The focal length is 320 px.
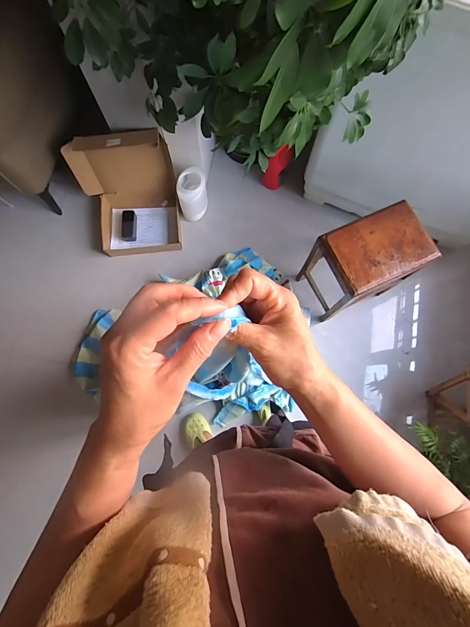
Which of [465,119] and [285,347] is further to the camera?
[465,119]

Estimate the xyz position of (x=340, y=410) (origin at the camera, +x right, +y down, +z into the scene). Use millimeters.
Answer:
(93, 84, 278)

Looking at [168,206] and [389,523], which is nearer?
[389,523]

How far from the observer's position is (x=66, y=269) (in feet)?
4.86

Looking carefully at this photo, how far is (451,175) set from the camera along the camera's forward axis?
115.1 cm

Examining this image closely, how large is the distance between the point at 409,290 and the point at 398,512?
2286mm

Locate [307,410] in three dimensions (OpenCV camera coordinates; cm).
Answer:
(6.8, 9.0, 29.6)

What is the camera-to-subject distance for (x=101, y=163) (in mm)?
1210

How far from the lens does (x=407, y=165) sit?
1.18 m

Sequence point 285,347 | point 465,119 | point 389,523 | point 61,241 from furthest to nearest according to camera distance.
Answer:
point 61,241, point 465,119, point 285,347, point 389,523

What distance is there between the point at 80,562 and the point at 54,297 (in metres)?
1.47

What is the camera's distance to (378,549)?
172mm

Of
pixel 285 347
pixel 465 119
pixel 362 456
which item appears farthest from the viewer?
pixel 465 119

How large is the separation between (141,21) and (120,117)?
464mm

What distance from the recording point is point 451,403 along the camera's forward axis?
1.21 meters

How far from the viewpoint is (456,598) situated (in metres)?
0.14

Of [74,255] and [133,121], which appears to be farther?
[74,255]

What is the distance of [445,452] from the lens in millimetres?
1088

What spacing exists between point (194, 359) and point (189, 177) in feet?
4.00

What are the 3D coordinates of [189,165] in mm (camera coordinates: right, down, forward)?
(-185, -603, 1269)

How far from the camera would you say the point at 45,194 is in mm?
1307

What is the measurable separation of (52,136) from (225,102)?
0.87m

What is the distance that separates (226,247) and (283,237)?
0.26m
